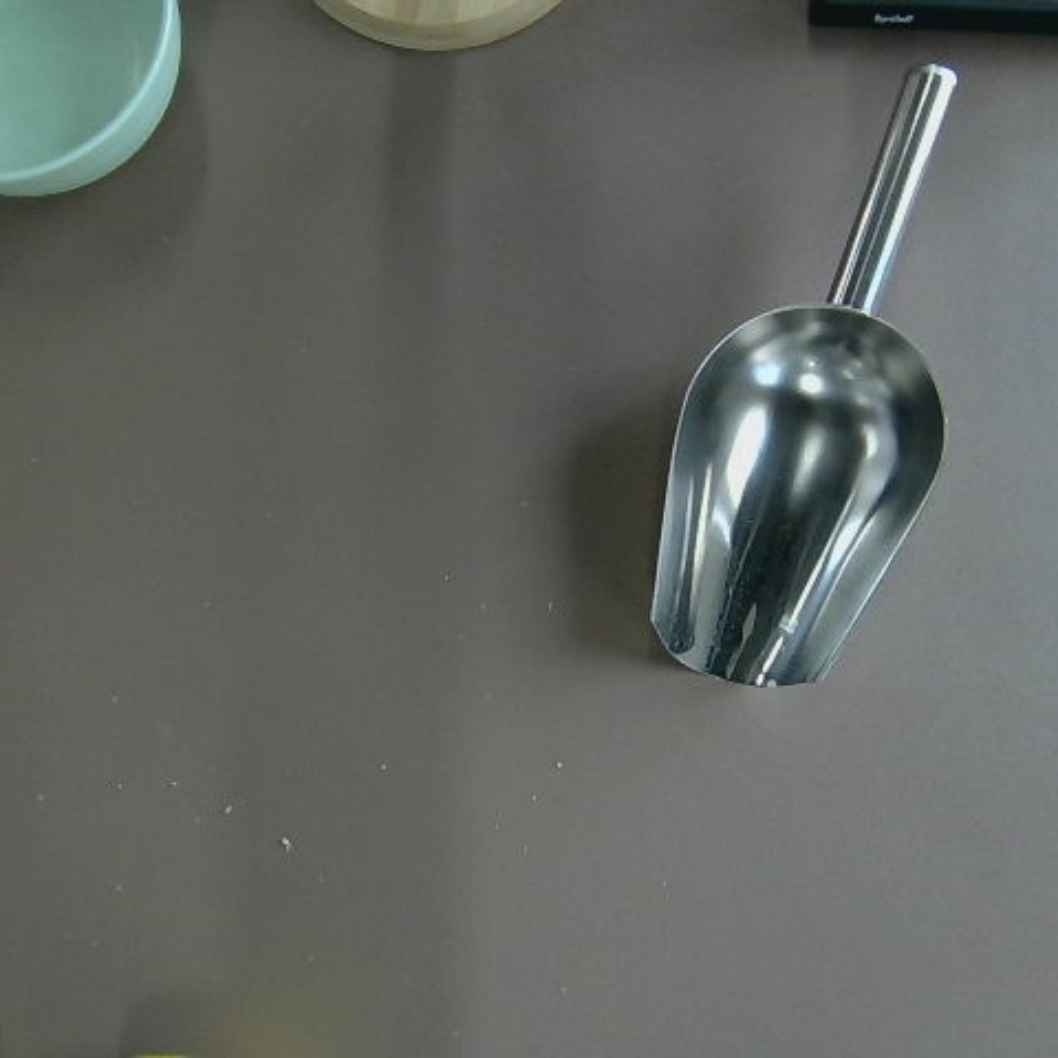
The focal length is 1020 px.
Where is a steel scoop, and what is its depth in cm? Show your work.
Location: (794, 508)
Edges: (740, 328), (945, 431)
Apparent span = √((945 − 740)² + (431 − 328)²) = 229 px
Physical span ≈ 8.3 cm
Depth = focal length × physical span ÷ apparent span = 1020 × 8.3 ÷ 229 = 37.0 cm
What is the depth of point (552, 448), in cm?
41.7
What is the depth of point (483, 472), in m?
0.417
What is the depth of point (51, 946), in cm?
40.6
